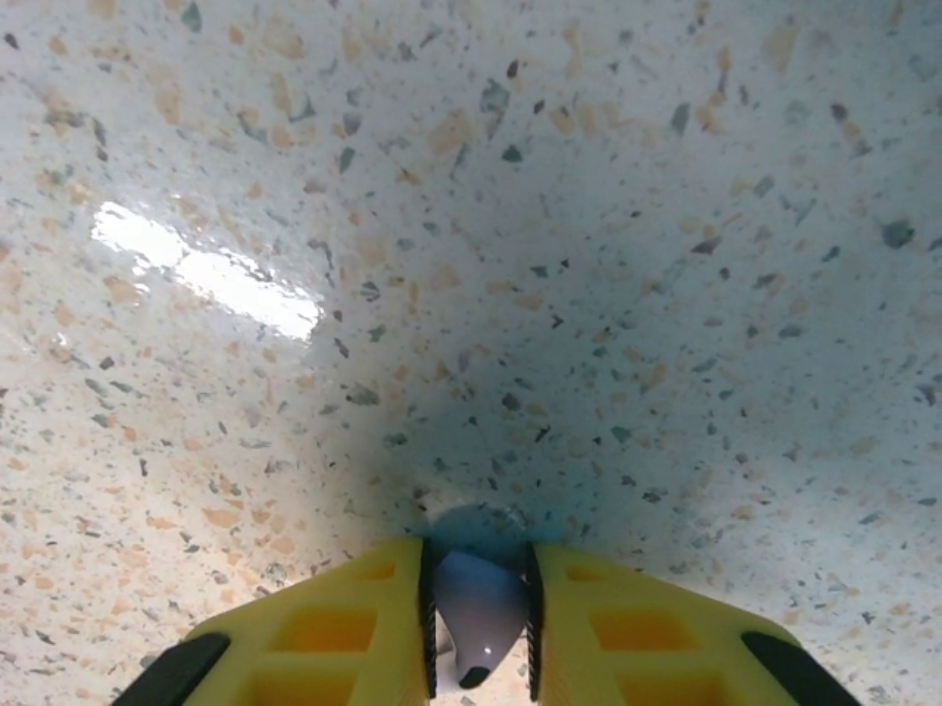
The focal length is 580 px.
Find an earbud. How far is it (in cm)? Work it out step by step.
Pixel: (479, 596)
Edge pixels: (471, 555), (497, 665)
Apparent size = sqrt((497 - 471)**2 + (665 - 555)**2) = 113 px
Actual size ~ 1.8 cm
Depth = focal length * actual size / apparent size = 580 * 1.8 / 113 = 9.2 cm
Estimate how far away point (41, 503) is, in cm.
8.9
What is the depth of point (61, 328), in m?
0.076
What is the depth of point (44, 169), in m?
0.067
